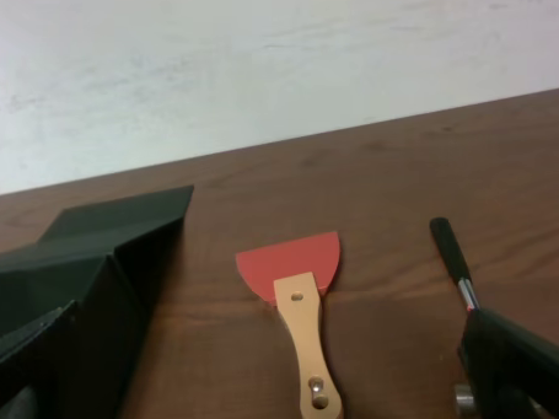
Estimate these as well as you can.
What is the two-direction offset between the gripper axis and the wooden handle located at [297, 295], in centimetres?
right: 2.3 cm and down: 13.3 cm
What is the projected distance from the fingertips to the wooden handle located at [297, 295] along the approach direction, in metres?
0.186 m
